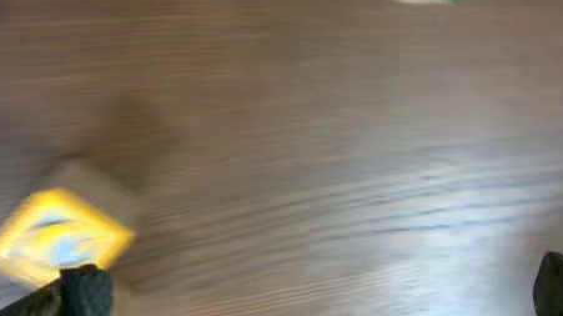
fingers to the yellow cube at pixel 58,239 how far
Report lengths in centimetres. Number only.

8.7

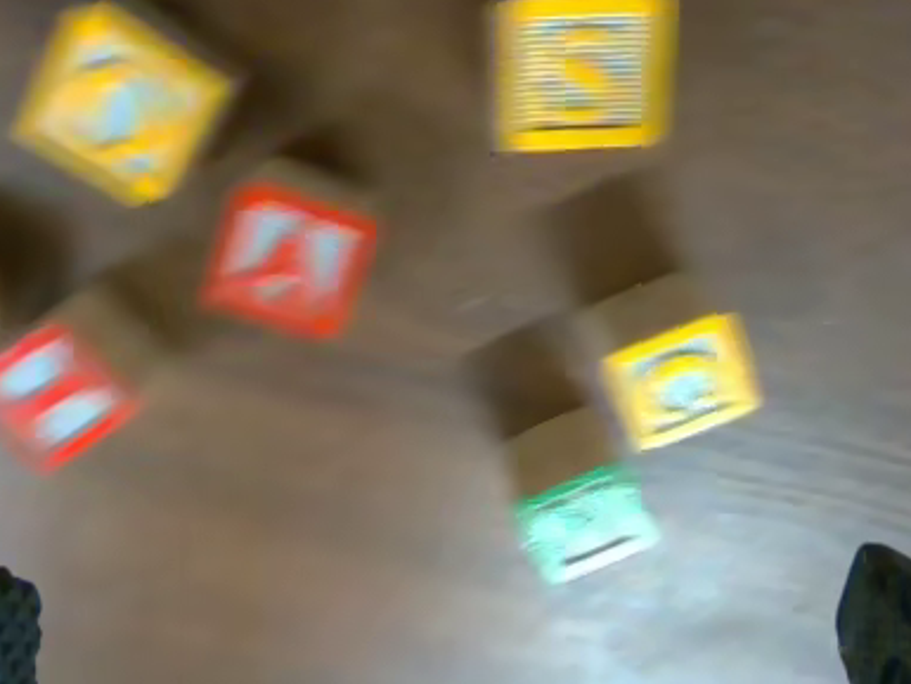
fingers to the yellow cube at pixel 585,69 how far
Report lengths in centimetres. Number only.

11.3

